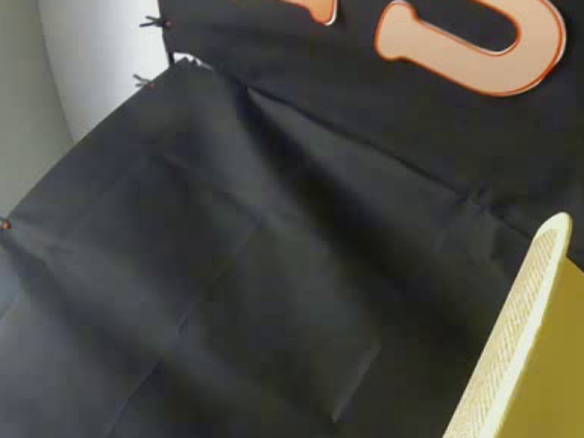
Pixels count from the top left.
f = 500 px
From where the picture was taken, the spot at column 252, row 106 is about 120.9 cm away.
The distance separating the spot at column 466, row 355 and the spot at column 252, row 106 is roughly 82.7 cm.
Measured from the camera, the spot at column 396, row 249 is 100.6 cm away.
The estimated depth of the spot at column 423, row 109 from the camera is 93.9 cm.
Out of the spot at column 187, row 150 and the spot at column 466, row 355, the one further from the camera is the spot at column 187, row 150.
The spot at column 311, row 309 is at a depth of 92.5 cm.
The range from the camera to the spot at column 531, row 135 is 80.1 cm.
